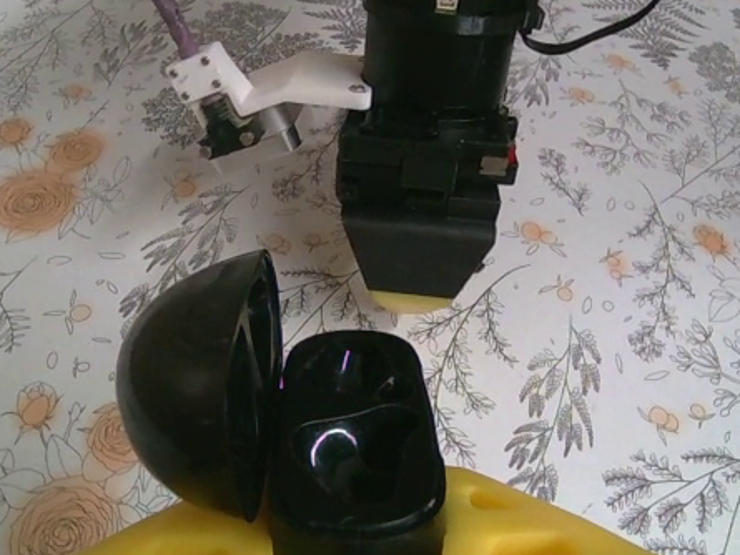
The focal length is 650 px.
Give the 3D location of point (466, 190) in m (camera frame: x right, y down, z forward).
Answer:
(0.037, -0.033, 0.249)

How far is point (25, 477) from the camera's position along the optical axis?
24.8 centimetres

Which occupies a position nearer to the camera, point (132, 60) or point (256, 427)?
point (256, 427)

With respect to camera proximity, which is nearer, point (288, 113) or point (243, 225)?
point (288, 113)

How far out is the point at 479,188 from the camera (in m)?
0.250

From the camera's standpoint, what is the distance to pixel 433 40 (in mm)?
225

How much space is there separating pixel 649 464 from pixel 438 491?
253 millimetres

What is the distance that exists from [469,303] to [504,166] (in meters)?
0.108

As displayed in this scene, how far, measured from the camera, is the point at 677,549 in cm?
26.8

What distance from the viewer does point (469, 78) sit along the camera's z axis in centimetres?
23.3

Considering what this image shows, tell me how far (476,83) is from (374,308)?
0.124 metres

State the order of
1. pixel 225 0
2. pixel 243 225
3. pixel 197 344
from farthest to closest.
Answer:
pixel 225 0, pixel 243 225, pixel 197 344

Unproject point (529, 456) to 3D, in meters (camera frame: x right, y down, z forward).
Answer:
(0.069, 0.077, 0.283)

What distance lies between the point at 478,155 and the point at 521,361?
121mm

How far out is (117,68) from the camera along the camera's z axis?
39.8 centimetres

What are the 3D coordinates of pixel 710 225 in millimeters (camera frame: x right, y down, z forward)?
(199, -31, 384)

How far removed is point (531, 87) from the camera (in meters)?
0.441

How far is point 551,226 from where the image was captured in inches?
14.42

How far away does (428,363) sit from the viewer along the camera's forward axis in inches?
11.96

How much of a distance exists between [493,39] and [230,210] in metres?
0.172

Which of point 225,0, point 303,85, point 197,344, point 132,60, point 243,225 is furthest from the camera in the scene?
point 225,0

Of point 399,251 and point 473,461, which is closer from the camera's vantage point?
point 399,251

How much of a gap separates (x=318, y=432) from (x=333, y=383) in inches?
0.50
